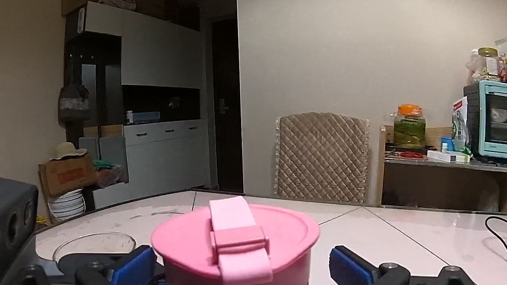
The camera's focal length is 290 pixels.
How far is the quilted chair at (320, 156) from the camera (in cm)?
130.2
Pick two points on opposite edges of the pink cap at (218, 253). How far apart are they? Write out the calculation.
True size ≈ 7.8 cm
Edge pixels: (151, 238), (308, 274)
Size in the image = √((308 − 151)² + (274 − 238)²) = 161 px
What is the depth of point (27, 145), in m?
1.78
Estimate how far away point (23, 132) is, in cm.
173.6
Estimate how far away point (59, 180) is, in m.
1.79
